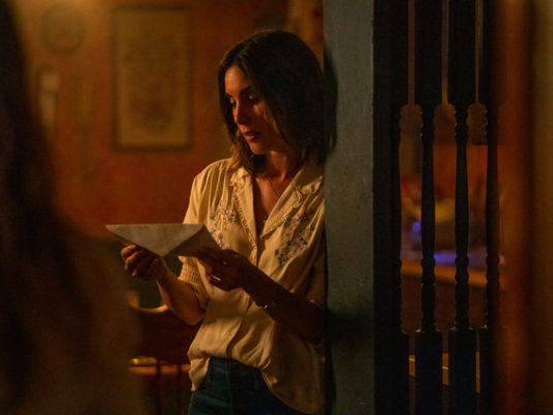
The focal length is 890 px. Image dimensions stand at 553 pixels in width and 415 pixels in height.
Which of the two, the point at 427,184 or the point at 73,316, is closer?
the point at 73,316

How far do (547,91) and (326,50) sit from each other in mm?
549

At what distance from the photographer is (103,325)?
3.56 ft

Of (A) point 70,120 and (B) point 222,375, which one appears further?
(A) point 70,120

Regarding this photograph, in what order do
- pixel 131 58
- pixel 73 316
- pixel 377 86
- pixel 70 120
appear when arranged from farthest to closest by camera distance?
pixel 131 58
pixel 70 120
pixel 377 86
pixel 73 316

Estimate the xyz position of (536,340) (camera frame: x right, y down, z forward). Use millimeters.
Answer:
(640, 328, 2187)

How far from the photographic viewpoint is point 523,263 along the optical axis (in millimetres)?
2179

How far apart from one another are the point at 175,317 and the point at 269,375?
473 mm

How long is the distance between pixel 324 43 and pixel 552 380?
1.00 m

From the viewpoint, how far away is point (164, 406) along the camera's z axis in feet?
11.3

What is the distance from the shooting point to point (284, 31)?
2057 mm

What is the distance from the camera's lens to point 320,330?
206 cm

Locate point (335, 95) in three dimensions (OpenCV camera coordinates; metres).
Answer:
(0.13, -0.25, 2.02)

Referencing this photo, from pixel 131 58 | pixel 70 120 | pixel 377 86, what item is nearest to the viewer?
pixel 377 86

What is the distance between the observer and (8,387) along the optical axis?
105 centimetres

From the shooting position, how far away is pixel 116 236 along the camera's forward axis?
1851 millimetres

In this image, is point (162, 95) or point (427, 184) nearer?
point (427, 184)

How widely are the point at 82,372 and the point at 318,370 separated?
1.06 m

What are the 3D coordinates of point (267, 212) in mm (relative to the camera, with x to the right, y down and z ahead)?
(-22, 11, 2088)

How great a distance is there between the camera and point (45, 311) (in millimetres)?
1056

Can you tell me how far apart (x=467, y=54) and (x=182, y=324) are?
3.34ft

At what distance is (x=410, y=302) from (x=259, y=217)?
286cm

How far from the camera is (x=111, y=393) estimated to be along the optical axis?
1088mm
